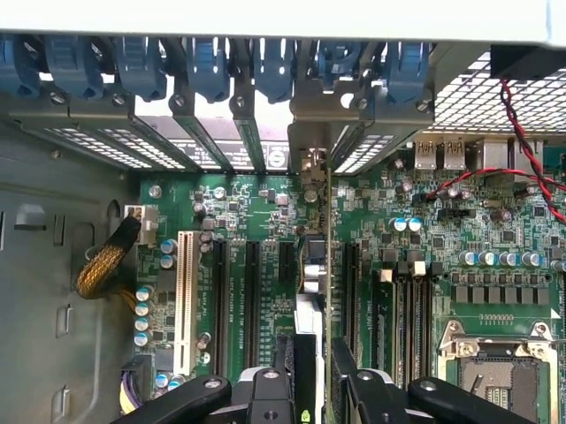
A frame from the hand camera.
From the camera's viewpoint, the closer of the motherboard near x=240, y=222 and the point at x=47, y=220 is the point at x=47, y=220.
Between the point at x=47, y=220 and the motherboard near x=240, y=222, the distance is 10.6 centimeters.
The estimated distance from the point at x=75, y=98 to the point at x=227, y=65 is 5.2 centimeters.
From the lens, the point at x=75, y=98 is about 11.5 centimeters away.
